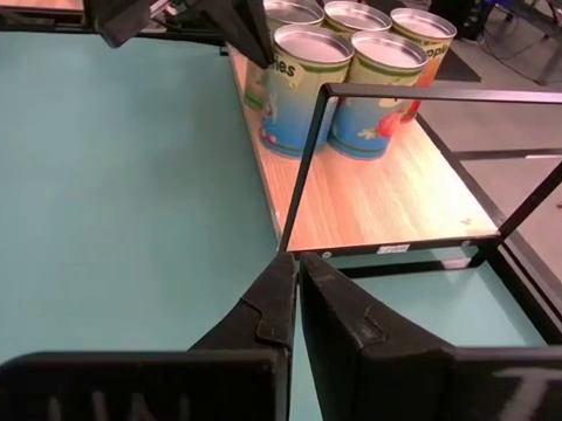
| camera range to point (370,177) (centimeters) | 35.3 |
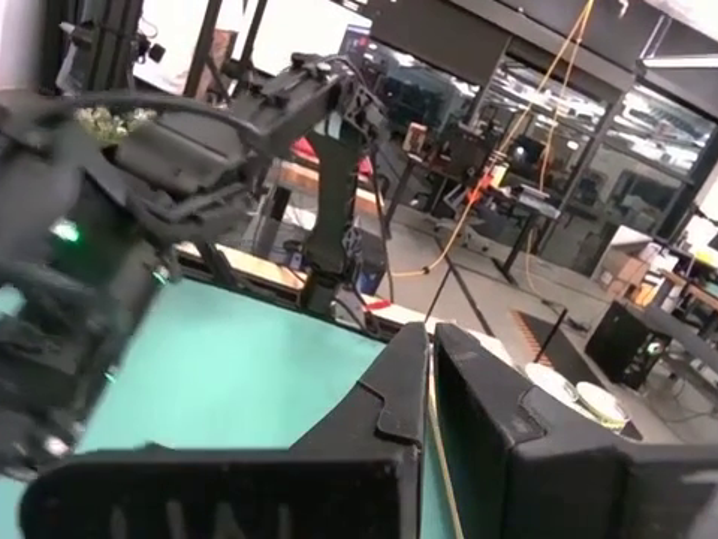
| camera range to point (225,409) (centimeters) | 51.2 |
